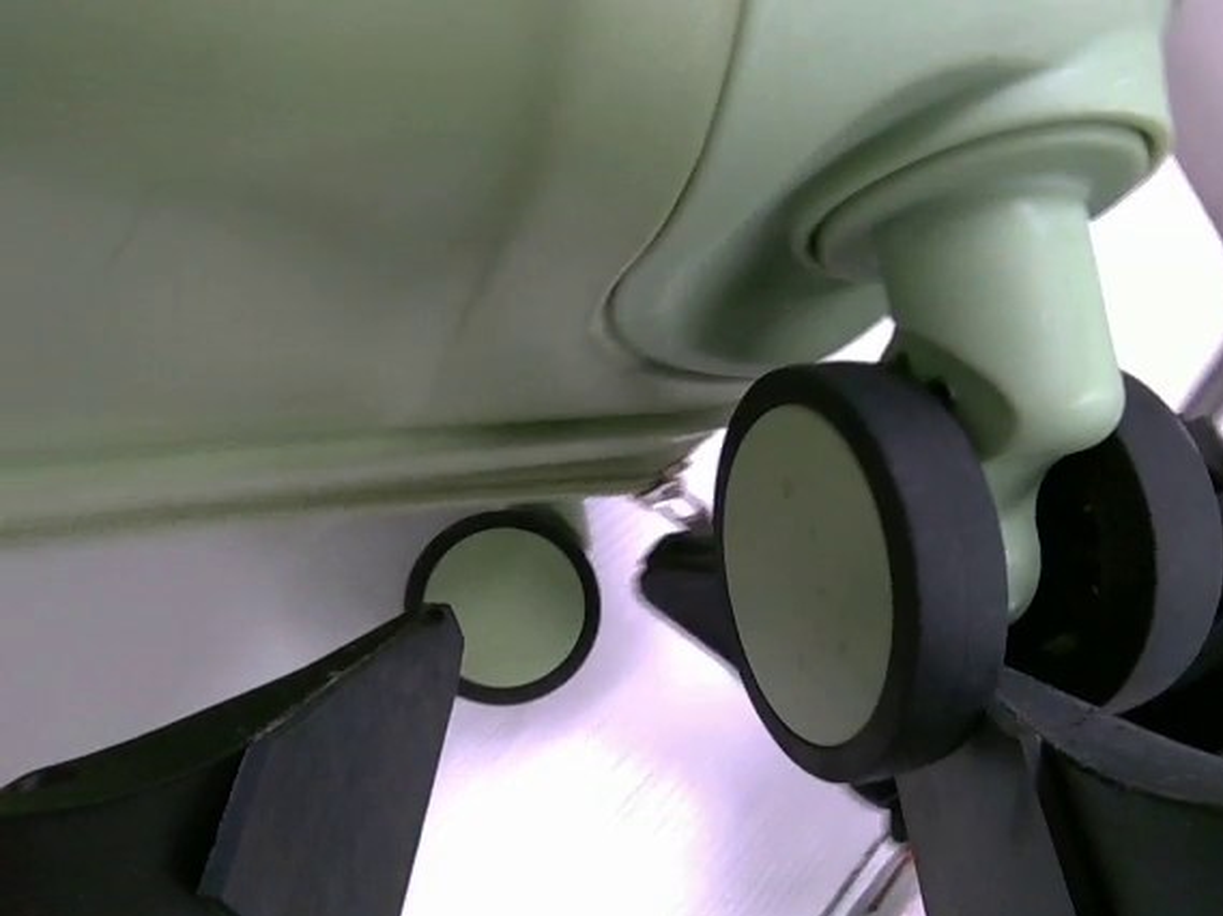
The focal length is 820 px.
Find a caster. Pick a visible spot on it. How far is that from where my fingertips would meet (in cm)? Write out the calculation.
Where the fingertips would meet: pixel (648, 607), depth ≈ 14.9 cm
Caster: pixel (512, 575), depth ≈ 26.3 cm
Forward = object depth − fingertip depth = 26.3 − 14.9 = 11.4 cm
Right of the fingertips ≈ -4.8 cm
Down from the fingertips ≈ 0.2 cm
Total distance = √(forward² + right² + down²) = √(11.4² + (-4.8)² + 0.2²) = 12.4 cm
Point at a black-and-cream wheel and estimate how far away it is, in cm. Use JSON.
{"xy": [1120, 613], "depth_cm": 13.9}
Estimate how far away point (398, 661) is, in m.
0.117
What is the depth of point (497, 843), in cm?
26.4
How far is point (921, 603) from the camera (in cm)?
9.4
